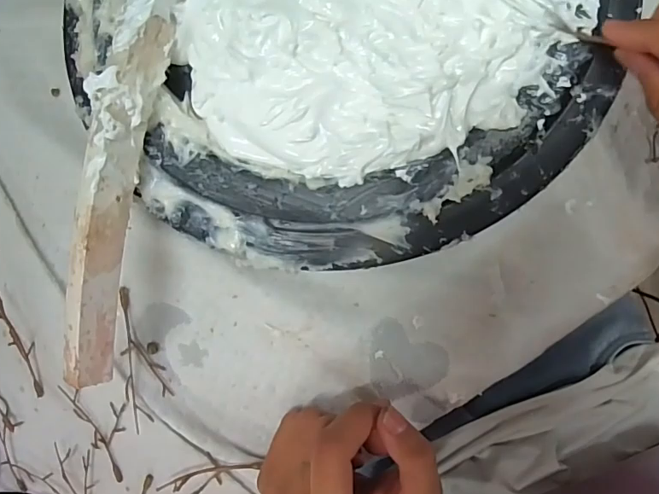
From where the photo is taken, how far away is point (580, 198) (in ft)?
0.82

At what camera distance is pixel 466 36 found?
20.6 cm

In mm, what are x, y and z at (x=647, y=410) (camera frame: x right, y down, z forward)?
(238, 126, 333)

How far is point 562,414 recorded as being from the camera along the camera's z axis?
0.35 metres

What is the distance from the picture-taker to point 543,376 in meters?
0.35

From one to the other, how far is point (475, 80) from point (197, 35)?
0.12 m

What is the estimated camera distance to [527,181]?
8.47 inches

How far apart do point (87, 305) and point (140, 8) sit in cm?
12.6

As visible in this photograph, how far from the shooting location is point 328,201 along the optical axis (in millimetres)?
227

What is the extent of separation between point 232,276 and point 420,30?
0.16m

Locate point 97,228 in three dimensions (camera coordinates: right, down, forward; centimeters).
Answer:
(-10.3, -1.0, 21.4)

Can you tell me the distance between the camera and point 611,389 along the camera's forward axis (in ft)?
1.10

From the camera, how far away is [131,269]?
0.964ft

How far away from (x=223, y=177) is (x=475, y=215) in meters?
0.11

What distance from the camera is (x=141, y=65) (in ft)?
0.69

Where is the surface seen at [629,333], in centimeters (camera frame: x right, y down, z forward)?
(24.1, 6.9, 37.1)
